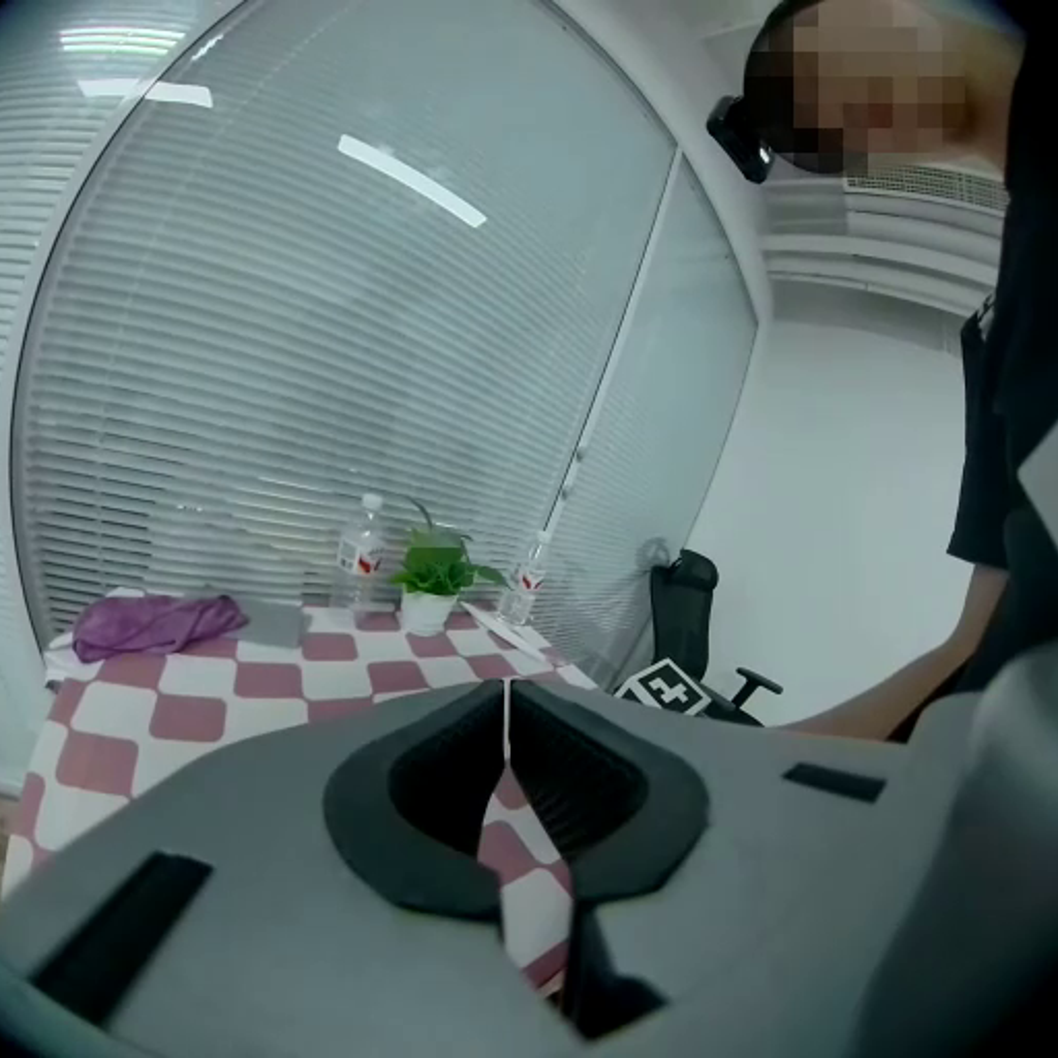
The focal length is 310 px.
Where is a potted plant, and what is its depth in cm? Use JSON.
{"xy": [441, 571], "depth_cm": 51.2}
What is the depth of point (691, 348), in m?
0.971
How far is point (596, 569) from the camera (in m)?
1.098
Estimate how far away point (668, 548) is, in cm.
144.8
